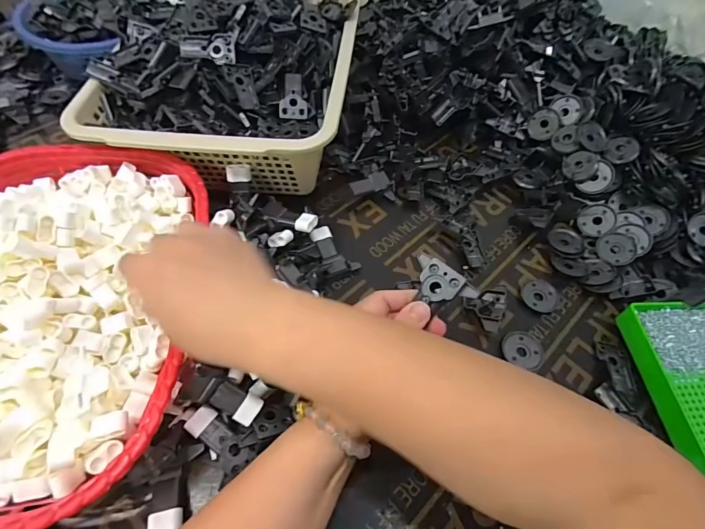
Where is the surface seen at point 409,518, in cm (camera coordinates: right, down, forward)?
(4.9, 21.8, 34.5)

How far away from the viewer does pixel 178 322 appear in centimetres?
24.5

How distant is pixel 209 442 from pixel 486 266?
1.158 ft

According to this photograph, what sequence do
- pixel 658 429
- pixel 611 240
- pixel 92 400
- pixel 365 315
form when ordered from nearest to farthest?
pixel 365 315 → pixel 92 400 → pixel 658 429 → pixel 611 240

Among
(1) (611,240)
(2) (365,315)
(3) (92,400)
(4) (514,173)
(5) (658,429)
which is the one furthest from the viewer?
(4) (514,173)

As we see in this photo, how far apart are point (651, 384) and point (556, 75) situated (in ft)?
1.362

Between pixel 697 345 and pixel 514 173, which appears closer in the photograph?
pixel 697 345

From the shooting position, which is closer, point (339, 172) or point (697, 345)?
point (697, 345)

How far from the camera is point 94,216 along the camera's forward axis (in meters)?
0.390

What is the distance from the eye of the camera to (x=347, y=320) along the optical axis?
0.837 ft

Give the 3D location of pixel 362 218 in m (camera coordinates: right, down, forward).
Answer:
(0.014, -0.060, 0.524)

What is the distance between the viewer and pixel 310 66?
1.662 feet

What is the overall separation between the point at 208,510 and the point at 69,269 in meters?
0.239

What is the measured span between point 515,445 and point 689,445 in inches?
9.67

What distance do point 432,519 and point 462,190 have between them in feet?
1.242

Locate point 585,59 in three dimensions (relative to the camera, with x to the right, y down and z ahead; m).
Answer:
(0.326, -0.287, 0.562)

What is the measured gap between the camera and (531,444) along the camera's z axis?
0.231 metres

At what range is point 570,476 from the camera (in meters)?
0.220

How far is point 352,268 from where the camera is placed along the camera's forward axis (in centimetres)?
46.3

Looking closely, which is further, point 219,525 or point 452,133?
point 452,133

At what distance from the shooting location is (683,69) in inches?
20.99

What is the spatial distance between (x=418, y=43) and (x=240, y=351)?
0.496 meters

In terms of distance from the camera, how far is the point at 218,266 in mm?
257
